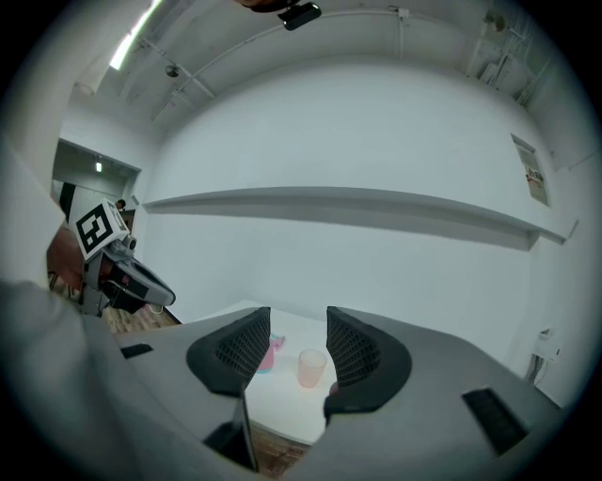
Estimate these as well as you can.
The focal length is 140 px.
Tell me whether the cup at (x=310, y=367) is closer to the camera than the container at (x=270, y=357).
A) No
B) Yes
B
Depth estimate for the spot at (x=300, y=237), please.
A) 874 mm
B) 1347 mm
A
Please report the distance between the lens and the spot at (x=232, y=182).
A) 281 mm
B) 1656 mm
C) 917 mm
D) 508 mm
C
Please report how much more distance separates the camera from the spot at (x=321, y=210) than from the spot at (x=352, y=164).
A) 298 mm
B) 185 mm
B
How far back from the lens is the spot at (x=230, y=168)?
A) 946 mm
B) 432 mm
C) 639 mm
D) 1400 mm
A
